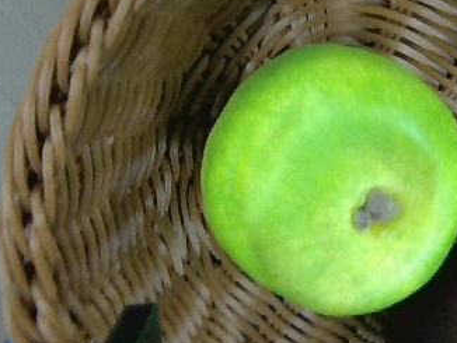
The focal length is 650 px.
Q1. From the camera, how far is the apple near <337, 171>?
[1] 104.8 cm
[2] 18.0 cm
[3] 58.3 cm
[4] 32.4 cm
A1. 2

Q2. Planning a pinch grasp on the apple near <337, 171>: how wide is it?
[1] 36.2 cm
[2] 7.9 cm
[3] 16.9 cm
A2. 2

